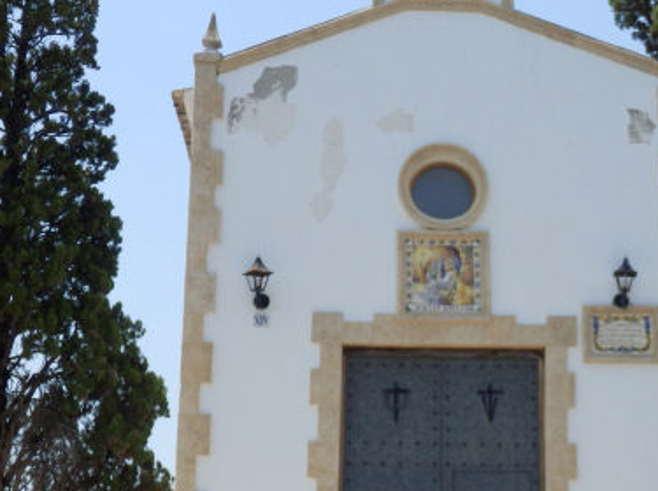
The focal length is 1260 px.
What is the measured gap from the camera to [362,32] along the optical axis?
12.4m

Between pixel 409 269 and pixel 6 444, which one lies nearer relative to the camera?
pixel 409 269

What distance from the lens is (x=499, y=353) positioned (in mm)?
11663

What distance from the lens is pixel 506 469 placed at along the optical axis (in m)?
11.4

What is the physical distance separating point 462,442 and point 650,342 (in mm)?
1961

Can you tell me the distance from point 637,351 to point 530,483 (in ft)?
5.11

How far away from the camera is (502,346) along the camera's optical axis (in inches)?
452

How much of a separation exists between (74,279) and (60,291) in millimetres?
283

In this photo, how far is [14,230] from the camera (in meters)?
16.0

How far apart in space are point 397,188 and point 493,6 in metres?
2.17

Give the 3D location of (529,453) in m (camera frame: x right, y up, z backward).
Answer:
(1.83, -1.91, -11.43)

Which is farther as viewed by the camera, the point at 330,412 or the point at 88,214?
the point at 88,214

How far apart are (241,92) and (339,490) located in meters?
3.91

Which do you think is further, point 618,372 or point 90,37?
point 90,37

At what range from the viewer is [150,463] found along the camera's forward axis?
16.7 m

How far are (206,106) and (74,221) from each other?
490cm

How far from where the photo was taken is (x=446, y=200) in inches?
474

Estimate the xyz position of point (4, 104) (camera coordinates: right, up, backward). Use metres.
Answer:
(-4.21, 1.84, -16.97)

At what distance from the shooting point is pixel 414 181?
39.7 ft

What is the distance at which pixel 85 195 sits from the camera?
16809 millimetres

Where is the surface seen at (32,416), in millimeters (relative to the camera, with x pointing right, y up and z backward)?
(-3703, -2152, -16158)
